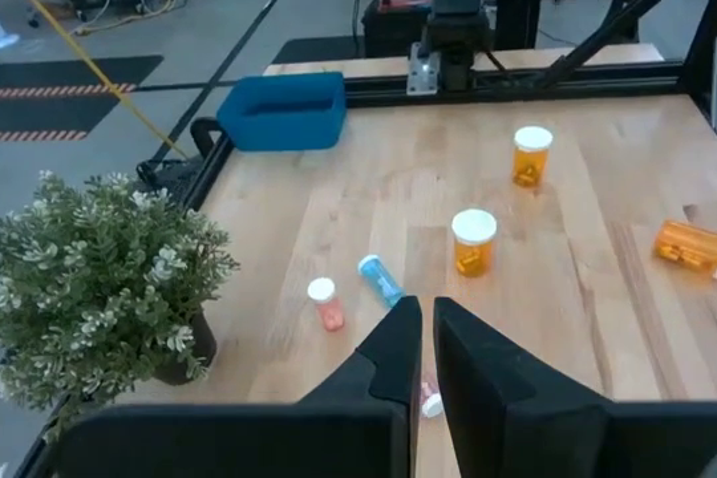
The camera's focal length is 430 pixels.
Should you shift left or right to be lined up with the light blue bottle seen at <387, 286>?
left
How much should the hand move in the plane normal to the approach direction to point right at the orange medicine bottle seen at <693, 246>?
right by 30.3cm, down by 9.7cm
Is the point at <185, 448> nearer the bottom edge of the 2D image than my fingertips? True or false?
true
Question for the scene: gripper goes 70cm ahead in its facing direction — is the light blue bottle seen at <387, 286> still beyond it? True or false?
false
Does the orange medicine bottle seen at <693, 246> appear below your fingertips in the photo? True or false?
false
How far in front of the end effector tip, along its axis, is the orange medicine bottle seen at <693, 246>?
31.5cm
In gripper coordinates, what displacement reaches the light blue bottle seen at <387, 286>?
left by 1.3cm, down by 14.5cm, forward by 32.0cm
